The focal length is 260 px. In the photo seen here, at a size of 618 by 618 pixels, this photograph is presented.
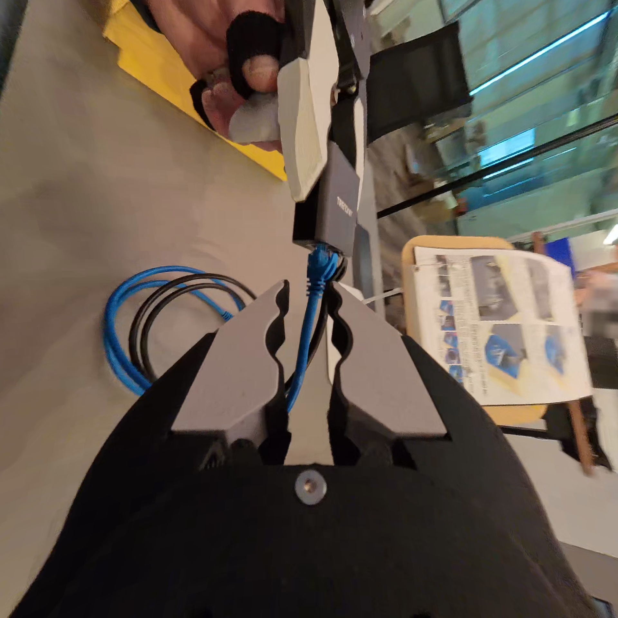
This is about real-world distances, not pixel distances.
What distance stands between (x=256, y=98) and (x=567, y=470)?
5.015 metres

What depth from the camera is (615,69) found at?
3.869 m

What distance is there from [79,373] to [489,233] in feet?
20.356

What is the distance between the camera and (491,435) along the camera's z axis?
6.3 cm

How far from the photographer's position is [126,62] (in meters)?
0.282

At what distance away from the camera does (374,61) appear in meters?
1.243

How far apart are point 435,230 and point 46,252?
560.3cm

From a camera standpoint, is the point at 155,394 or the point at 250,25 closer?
the point at 155,394

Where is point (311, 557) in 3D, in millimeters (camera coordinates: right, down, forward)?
(0, 40, 41)

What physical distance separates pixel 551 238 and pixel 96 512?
546.8 cm

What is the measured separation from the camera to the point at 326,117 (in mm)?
128

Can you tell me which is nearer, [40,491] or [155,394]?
[155,394]

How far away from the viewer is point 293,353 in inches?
17.29

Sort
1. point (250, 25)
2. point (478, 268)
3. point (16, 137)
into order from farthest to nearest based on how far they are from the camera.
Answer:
point (478, 268)
point (16, 137)
point (250, 25)

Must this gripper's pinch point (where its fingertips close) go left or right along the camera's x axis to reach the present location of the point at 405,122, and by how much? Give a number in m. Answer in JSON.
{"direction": "right", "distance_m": 0.421}

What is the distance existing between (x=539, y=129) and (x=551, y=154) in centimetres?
58.9

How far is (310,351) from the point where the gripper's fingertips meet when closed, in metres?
0.042

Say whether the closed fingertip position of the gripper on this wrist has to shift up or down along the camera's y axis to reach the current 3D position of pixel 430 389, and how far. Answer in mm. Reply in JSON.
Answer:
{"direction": "down", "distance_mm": 38}

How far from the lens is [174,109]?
0.336 meters

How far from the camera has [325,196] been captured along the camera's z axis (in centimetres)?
13.3

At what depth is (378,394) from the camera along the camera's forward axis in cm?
7.2

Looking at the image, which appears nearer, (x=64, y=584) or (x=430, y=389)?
(x=64, y=584)

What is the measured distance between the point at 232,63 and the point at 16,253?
0.735 feet

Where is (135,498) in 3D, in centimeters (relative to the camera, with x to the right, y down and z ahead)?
(-3.4, 3.7, 5.1)

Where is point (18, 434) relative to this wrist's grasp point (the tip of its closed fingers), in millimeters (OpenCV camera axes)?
(-216, 108, 40)

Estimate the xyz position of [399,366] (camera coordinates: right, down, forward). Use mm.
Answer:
(29, 18, 82)

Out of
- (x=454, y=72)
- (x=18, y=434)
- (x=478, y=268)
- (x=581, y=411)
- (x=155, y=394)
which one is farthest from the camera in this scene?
(x=581, y=411)
